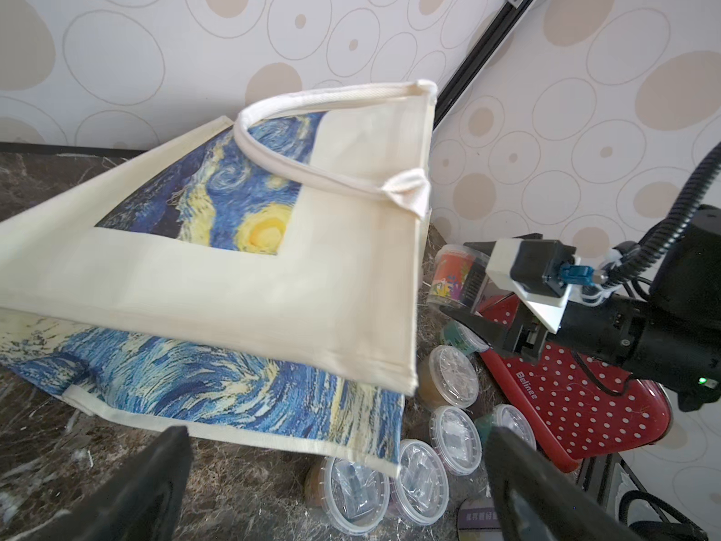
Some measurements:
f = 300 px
Question: Point (518,44) and point (570,385): which of them is farther from the lens? Reply in plain English.
Answer: Between point (518,44) and point (570,385), the greater distance from the camera belongs to point (518,44).

Question: How far from the camera would you say point (412,22) is, in centimetres? Reply in plain English.
Answer: Looking through the camera, point (412,22) is about 55.3 cm away.

Question: Who is nearer to the camera, point (304,197) or point (419,522)? Reply in plain English.
Answer: Of point (304,197) and point (419,522), the shallower in depth is point (304,197).

Question: Range to point (10,76), in centimetres? Reply in plain English.
Answer: Measured from the camera, point (10,76) is 30.1 cm away.

Question: How far is it from point (412,22) over to point (518,44), in centimetres? Reply in plain English.
Answer: Straight-line distance, point (412,22) to point (518,44): 26.1 cm.

Question: Guess how far point (528,369) is from the lens. In centimetres, please. Reply in plain English.
Answer: The range from the camera to point (528,369) is 52.1 cm.

Question: Checking: how far is point (10,76) from point (528,369), in centimetres? Reply in plain English.
Answer: Taking depth into account, point (10,76) and point (528,369) are 77.4 cm apart.

